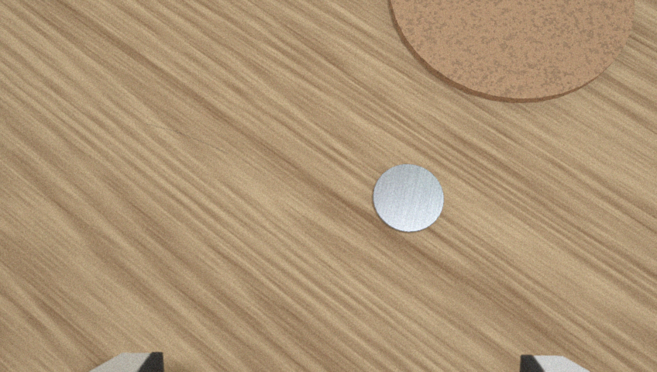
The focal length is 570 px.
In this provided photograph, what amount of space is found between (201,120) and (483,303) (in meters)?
0.12

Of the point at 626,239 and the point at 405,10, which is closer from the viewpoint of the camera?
the point at 626,239

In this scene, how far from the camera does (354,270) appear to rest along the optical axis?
20.3 cm

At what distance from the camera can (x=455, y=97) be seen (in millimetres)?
223

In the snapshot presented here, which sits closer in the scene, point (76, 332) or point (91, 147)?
point (76, 332)

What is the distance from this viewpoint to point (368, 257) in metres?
0.20

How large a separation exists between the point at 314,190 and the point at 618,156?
115 millimetres

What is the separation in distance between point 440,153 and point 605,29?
85 millimetres

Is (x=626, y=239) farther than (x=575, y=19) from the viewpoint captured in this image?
No

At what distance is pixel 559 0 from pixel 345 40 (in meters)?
0.09

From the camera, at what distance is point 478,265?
0.20m

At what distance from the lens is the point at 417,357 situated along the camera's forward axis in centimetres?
19.3

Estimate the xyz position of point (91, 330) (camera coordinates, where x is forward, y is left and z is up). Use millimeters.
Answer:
(197, 82, -50)

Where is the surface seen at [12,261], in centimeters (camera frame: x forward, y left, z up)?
(20.5, 11.3, -2.7)

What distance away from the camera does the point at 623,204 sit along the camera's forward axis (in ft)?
0.69

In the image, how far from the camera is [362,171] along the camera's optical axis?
0.21m

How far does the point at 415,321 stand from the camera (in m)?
0.20
